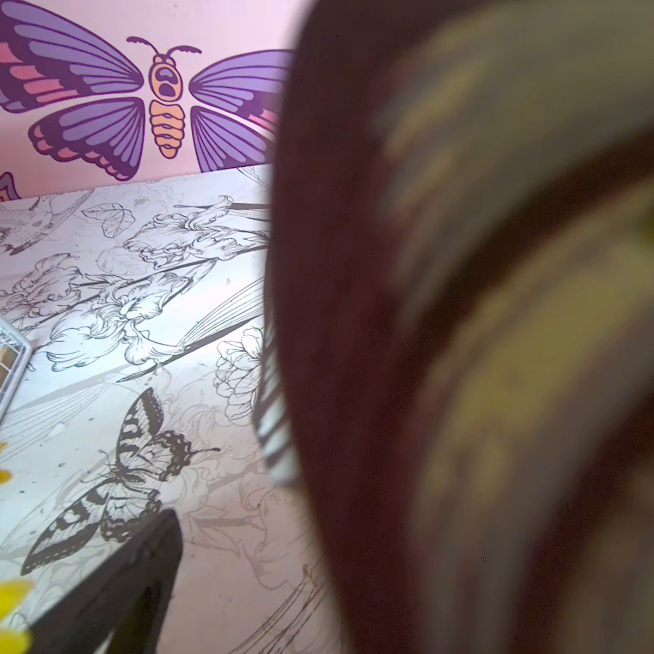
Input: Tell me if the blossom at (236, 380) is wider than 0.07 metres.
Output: no
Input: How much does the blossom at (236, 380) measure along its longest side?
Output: Roughly 0.053 metres at its longest.
